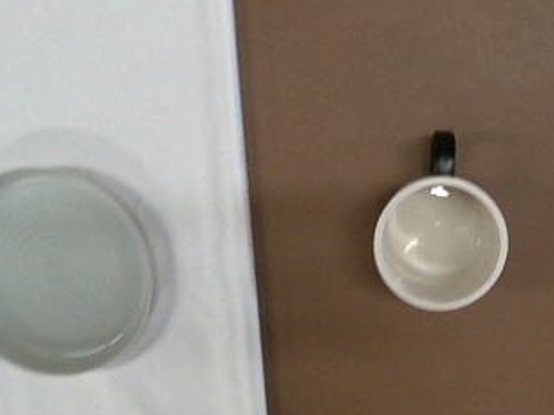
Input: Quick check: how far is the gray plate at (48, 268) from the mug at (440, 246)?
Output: I get 34.4 cm.
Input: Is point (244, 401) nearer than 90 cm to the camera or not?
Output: Yes
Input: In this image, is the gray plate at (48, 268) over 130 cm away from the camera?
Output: No
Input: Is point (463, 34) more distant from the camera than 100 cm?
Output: No
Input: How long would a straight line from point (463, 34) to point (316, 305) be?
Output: Best guess: 25.5 cm.
